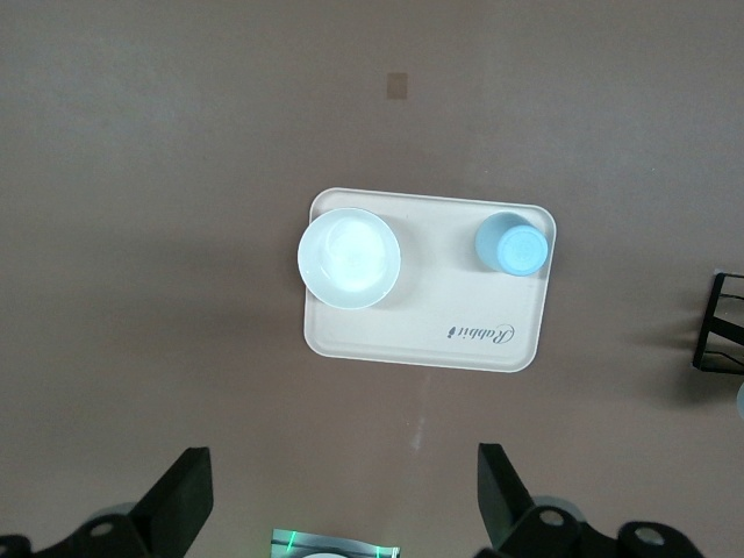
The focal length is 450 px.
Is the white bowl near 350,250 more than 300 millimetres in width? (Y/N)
N.

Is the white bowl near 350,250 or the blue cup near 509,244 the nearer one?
The blue cup.

